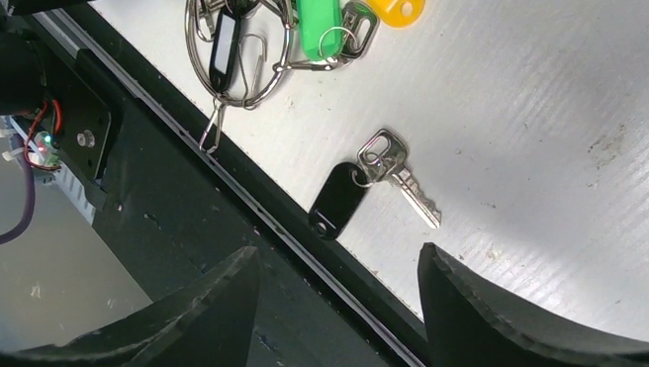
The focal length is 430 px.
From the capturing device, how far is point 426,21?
0.601 ft

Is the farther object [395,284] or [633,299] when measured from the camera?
[395,284]

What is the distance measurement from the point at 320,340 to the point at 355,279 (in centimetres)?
4.9

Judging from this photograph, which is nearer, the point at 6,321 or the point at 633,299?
the point at 633,299

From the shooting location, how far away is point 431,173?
0.637ft

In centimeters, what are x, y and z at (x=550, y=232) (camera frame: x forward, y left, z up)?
(17.1, -9.3, -2.0)

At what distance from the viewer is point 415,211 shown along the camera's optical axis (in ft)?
0.66

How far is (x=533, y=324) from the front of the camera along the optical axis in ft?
0.25

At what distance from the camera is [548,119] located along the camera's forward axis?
164mm

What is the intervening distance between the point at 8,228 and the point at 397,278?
45.0cm

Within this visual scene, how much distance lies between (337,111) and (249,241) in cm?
10.6

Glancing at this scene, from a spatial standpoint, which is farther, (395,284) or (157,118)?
(157,118)

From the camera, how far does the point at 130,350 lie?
0.06m

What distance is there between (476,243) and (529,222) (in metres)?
0.03

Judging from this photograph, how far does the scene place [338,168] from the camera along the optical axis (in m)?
0.22

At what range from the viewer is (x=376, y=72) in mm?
200

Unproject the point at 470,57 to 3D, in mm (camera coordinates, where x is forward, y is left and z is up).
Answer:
(176, -61, 52)

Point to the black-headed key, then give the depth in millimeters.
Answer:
(339,200), 221 millimeters
